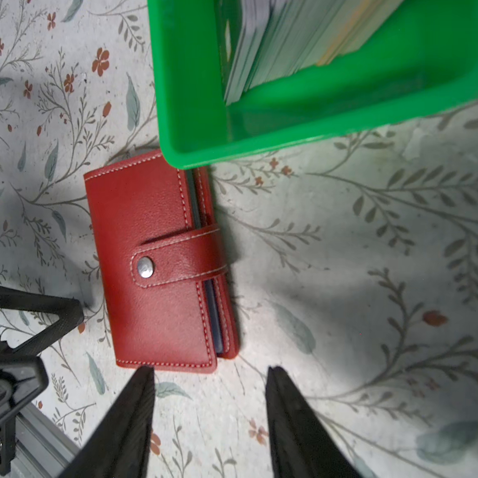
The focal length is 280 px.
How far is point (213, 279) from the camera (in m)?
0.132
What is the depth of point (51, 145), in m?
0.217
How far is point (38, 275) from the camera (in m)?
0.238
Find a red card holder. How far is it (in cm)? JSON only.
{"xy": [137, 192], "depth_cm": 14.2}
